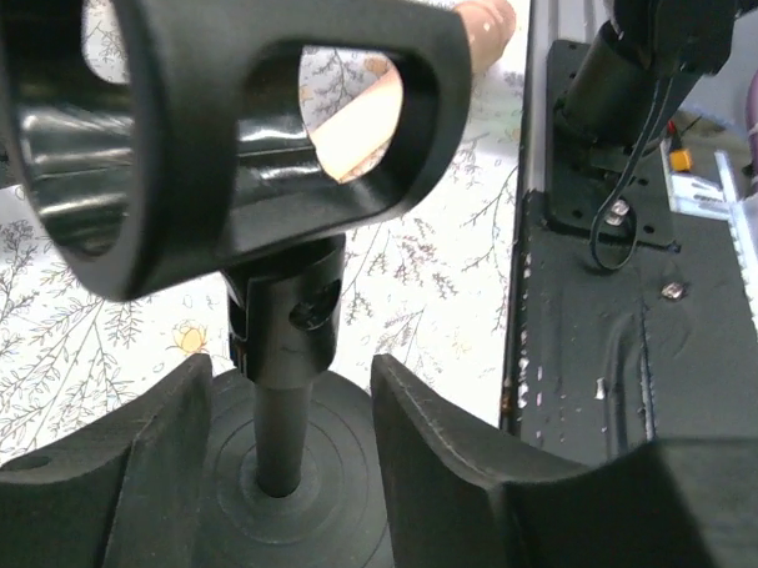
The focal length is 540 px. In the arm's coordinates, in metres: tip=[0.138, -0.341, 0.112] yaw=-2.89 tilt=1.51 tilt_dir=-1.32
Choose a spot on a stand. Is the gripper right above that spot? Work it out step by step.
Stand: at (294, 517)
Where the gripper would land: (291, 462)
Error right in the image ≈ 0.002 m
Error up in the image ≈ -0.021 m
Image right, in the arm's axes = (cos(yaw), sin(yaw)) = (cos(-2.89), sin(-2.89)) = (-0.969, -0.249)
Image up, in the arm's axes = (-sin(yaw), cos(yaw)) = (0.249, -0.969)
Move = error right × image right + error up × image up = 0.002 × (-0.969, -0.249) + (-0.021) × (0.249, -0.969) = (-0.007, 0.020) m
Goal = tip + move = (0.138, -0.341) + (-0.007, 0.020) = (0.131, -0.321) m
Length of the move = √((-0.007)² + 0.020²) = 0.021 m
Lined up (within 0.02 m)? 0.021 ≥ 0.02, so no
